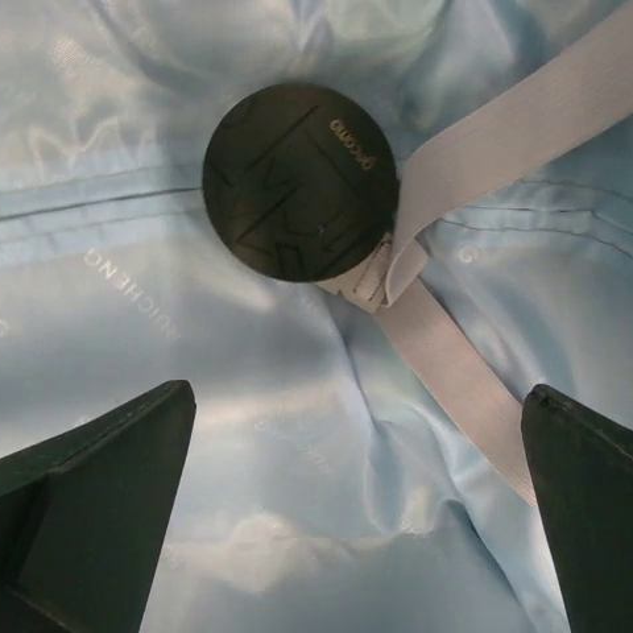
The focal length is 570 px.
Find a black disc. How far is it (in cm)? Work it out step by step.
Position in the image: (298, 158)
Edge pixels: (229, 112), (369, 253)
Size in pixels = √((369 − 229)² + (253 − 112)²) = 199 px
Real size ≈ 6.2 cm
Depth = focal length × real size ÷ size in pixels = 570 × 6.2 ÷ 199 = 17.8 cm
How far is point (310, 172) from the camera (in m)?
0.18
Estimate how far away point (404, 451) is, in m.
0.24
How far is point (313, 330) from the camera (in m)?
0.22
